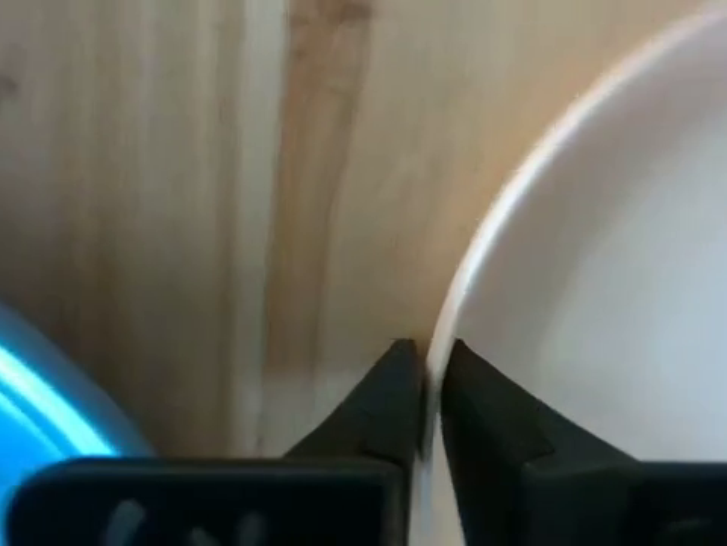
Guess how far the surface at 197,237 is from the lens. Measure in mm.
The surface at 197,237 sits about 102 mm away.
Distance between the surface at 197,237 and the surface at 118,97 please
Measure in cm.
About 2.9 cm apart.
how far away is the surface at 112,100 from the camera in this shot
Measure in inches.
The depth is 3.7 in.
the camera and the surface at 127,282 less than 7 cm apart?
no
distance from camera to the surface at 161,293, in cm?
The depth is 10.4 cm.
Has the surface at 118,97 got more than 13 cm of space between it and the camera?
no
